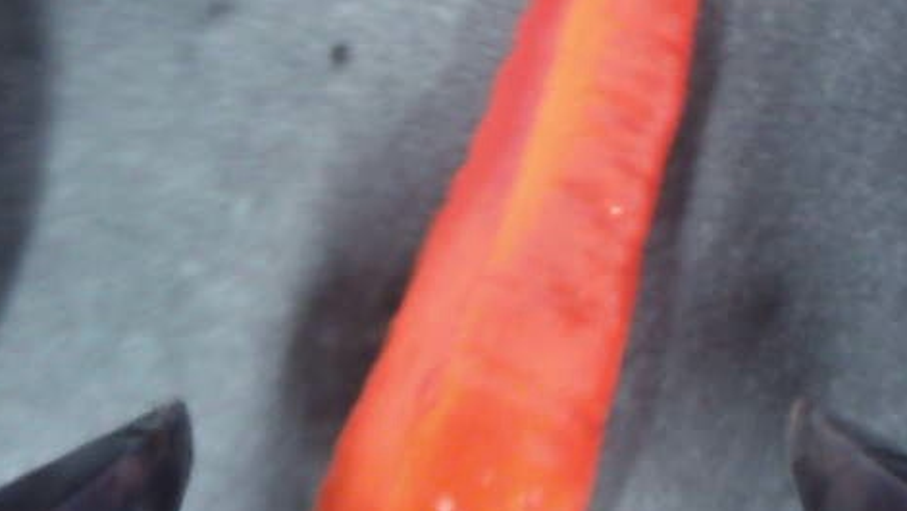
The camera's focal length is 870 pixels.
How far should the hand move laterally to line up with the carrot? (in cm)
left by 0.5

